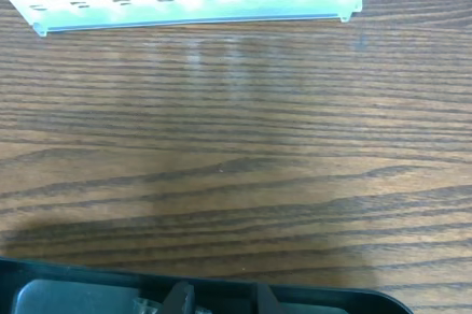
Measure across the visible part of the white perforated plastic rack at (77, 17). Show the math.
Real size: about 18.0 cm
Opposite edges: (24, 18), (349, 18)
Apparent size = 349 - 24 = 325 px
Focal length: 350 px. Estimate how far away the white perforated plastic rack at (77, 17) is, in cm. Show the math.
Distance from the camera = focal length * real size / apparent size = 350 * 18.0 / 325 = 19.4 cm
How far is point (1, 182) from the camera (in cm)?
18.4
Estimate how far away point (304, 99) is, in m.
0.190
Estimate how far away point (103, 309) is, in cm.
16.9
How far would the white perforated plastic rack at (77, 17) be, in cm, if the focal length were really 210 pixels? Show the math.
Distance from the camera = focal length * real size / apparent size = 210 * 18.0 / 325 = 11.6 cm
